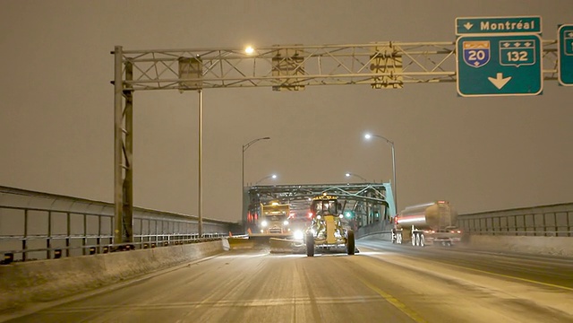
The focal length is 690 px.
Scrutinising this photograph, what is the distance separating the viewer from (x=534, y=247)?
38.3m

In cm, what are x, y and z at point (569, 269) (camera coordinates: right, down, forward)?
(976, 371, 2359)

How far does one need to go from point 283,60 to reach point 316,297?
13593mm

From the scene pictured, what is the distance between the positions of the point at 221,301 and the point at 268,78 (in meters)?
13.1

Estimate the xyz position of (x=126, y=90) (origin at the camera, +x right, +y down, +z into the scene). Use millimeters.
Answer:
(-6282, -2798, 26938)

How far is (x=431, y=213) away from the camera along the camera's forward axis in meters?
52.0

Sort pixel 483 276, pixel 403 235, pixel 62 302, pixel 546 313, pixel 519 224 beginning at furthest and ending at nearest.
1. pixel 403 235
2. pixel 519 224
3. pixel 483 276
4. pixel 62 302
5. pixel 546 313

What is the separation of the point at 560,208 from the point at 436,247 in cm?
1655

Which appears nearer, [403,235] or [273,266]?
[273,266]

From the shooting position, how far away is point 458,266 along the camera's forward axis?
26.0 metres

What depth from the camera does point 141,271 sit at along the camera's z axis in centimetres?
2525

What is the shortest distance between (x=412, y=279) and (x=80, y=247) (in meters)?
9.61

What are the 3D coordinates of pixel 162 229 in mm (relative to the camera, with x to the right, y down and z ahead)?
(-8386, 4571, 46344)

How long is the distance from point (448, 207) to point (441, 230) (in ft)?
5.83

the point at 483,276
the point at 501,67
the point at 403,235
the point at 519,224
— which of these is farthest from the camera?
the point at 403,235

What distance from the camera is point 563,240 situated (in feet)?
113

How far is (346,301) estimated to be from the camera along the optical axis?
14.6 metres

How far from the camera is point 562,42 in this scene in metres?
25.6

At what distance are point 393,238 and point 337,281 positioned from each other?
50910mm

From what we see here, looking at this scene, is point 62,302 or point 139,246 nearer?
point 62,302

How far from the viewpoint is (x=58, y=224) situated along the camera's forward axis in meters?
23.5

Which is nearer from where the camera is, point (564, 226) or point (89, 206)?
point (89, 206)

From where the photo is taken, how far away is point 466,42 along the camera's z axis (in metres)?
26.0
